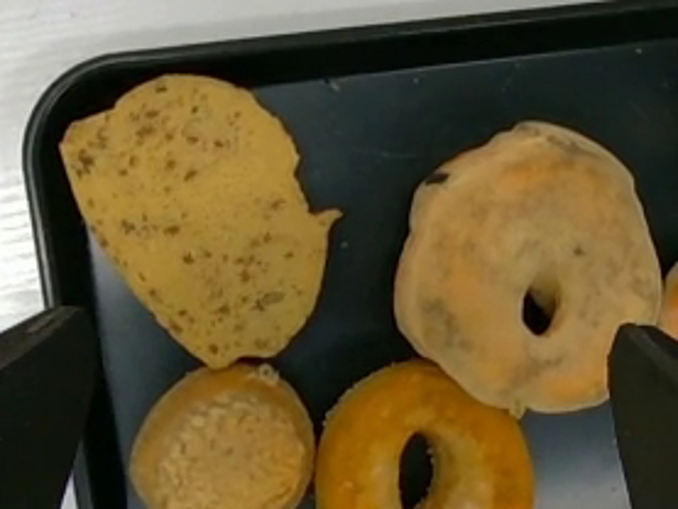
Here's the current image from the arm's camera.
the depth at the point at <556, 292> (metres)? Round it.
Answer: about 0.36 metres
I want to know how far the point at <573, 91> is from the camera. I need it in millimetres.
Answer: about 410 millimetres
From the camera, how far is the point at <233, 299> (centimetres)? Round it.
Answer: about 36 centimetres
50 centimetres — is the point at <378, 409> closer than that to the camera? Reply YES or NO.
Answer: YES
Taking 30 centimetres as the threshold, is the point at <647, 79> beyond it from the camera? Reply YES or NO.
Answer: YES
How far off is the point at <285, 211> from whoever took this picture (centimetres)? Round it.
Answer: about 36 centimetres
